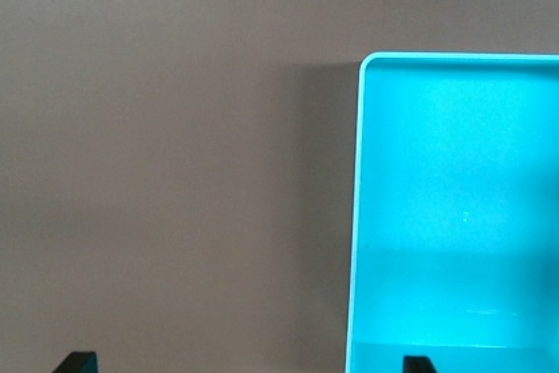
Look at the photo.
Which way, up or down in its own camera frame, should the end effector shift to point directly at the turquoise bin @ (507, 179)? Reply in plain English.
Answer:
Judging by the wrist camera, the tool tip reaches alignment with the turquoise bin by moving up.
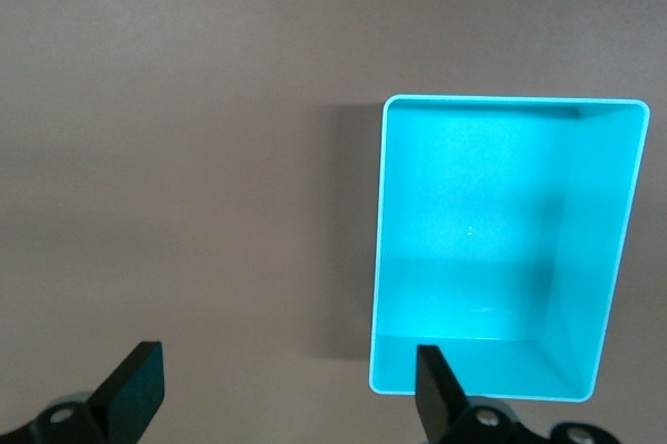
Which way, up or down in its own camera frame, should the end effector shift to point directly at the turquoise bin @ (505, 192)? Reply in plain English.
Answer:
Judging by the wrist camera, the tool tip reaches alignment with the turquoise bin by moving up.
